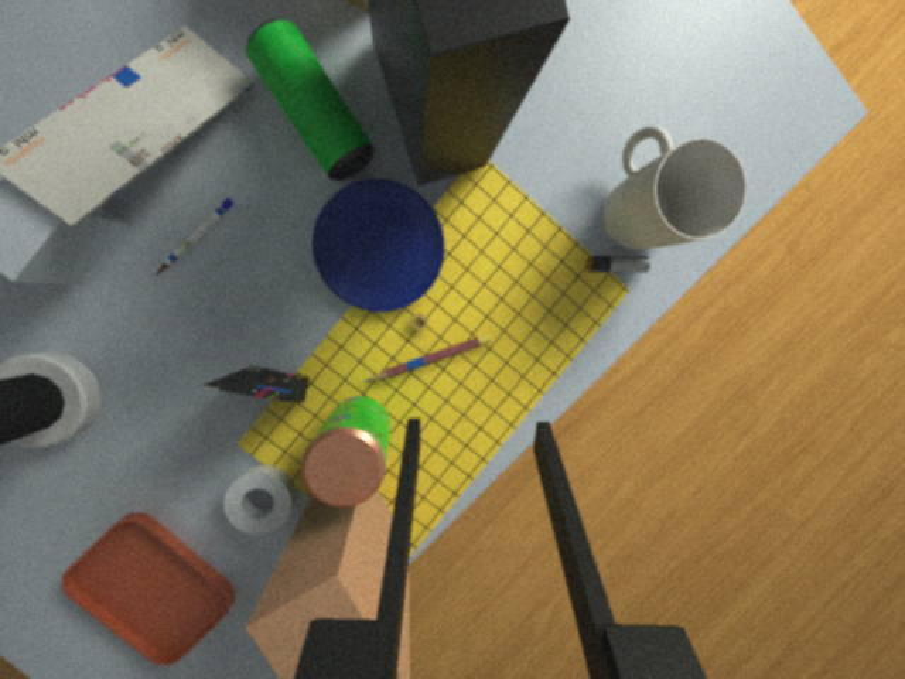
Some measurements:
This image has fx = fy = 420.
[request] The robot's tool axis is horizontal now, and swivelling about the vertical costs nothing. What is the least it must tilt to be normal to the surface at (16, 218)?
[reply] approximately 90 deg
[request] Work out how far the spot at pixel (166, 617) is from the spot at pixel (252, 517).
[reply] approximately 5.9 inches
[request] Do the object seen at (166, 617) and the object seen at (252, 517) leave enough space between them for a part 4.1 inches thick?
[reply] no
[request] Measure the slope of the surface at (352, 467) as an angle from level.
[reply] approximately 0 deg
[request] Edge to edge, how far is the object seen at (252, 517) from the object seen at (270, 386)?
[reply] approximately 2.9 inches
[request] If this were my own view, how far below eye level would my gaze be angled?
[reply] approximately 82 deg
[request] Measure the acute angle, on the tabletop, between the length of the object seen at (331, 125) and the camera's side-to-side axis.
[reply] approximately 56 deg
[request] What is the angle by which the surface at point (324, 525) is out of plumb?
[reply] approximately 0 deg
